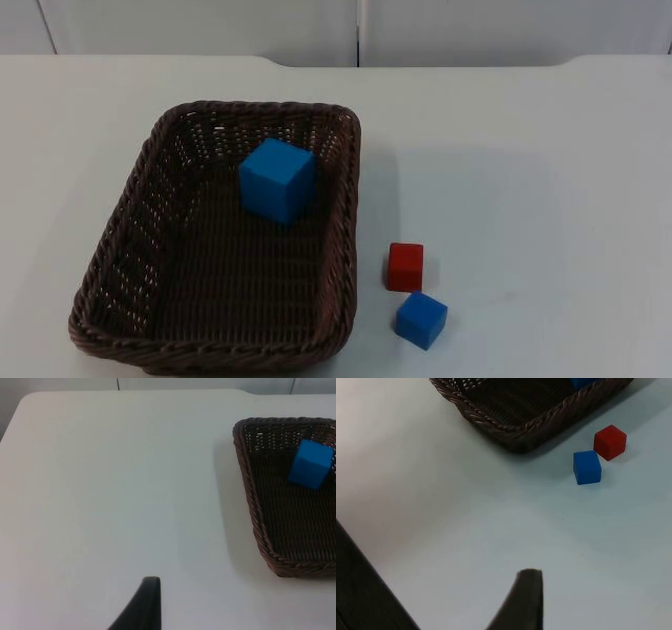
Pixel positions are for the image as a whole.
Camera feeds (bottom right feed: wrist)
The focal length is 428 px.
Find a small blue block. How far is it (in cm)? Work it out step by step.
Pixel: (586, 467)
Opposite edges: (585, 450), (589, 483)
Size in pixels = sqrt((589 - 585)**2 + (483 - 450)**2) = 33 px
Actual size ~ 4.0 cm
Distance from the camera = focal length * actual size / size in pixels = 428 * 4.0 / 33 = 51.9 cm
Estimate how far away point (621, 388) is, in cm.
63.2
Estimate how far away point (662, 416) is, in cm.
60.6
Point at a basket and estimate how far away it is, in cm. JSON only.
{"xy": [517, 434], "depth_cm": 49.3}
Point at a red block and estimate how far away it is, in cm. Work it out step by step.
Pixel: (611, 441)
Opposite edges: (599, 431), (621, 453)
Size in pixels = sqrt((621 - 599)**2 + (453 - 431)**2) = 31 px
Actual size ~ 4.2 cm
Distance from the camera = focal length * actual size / size in pixels = 428 * 4.2 / 31 = 58.0 cm
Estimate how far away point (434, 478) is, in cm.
53.4
